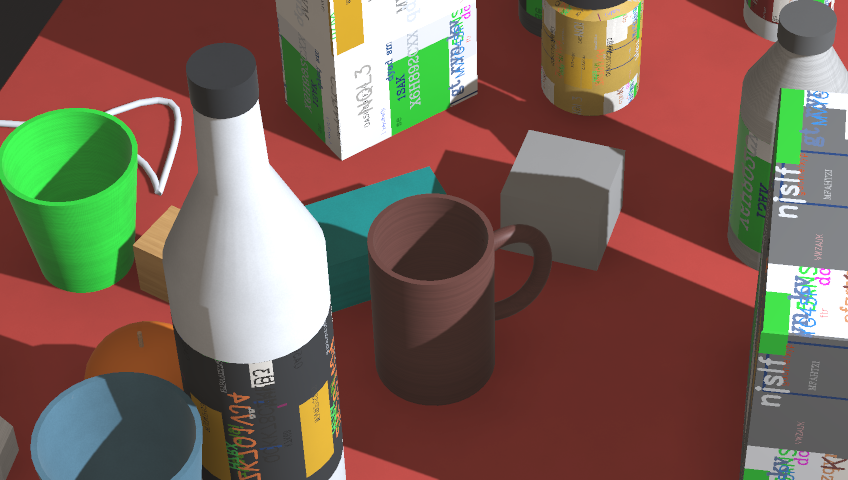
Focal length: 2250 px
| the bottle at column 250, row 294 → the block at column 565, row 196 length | 0.30 m. |
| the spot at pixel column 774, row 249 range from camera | 1.03 m. |
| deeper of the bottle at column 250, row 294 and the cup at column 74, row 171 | The cup. |
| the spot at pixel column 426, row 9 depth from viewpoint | 1.31 m. |
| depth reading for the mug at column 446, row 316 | 1.16 m. |
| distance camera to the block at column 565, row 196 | 1.26 m. |
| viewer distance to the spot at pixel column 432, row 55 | 1.34 m. |
